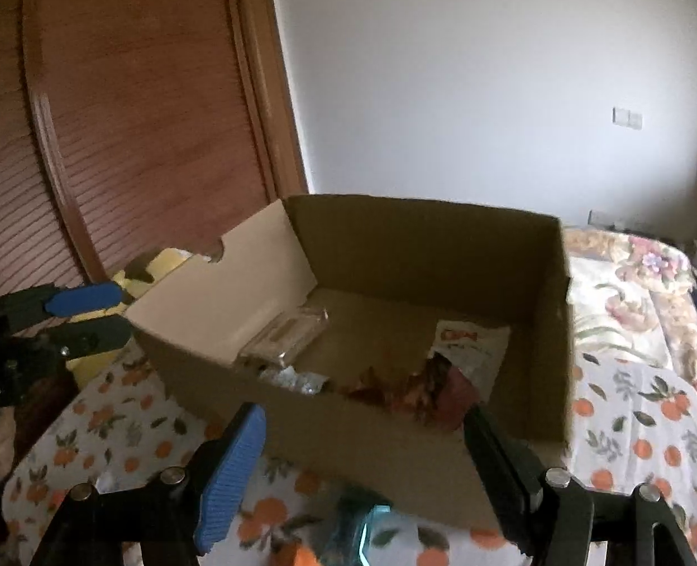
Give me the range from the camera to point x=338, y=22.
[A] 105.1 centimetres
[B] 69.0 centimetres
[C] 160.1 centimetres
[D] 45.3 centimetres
[C] 160.1 centimetres
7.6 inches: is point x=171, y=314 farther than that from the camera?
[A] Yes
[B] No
[A] Yes
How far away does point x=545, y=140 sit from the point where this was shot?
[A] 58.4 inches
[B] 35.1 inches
[A] 58.4 inches
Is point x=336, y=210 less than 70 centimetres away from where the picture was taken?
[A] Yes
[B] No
[A] Yes
